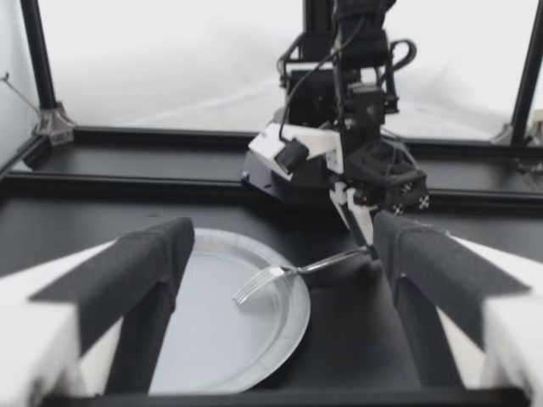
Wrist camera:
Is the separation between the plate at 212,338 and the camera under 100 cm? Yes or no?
yes
